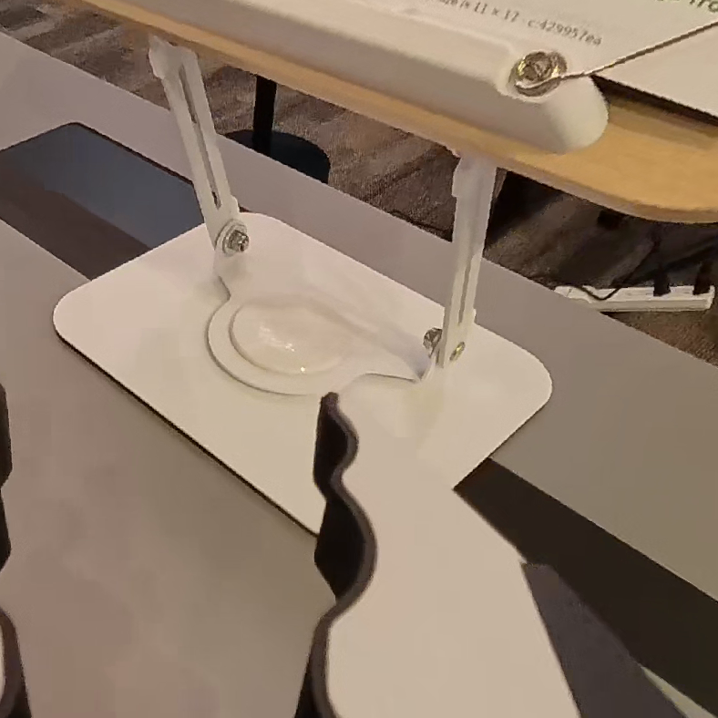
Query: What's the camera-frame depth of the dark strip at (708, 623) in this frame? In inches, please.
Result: 12.3 in.
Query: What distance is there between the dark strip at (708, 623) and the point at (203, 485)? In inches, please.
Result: That's roughly 8.0 in.
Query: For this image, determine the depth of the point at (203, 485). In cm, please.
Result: 31.7 cm or so.
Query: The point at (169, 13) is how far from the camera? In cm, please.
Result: 27.7 cm or so.
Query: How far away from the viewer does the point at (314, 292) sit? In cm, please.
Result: It's about 42.6 cm away.
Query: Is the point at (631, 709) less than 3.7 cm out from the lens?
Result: No
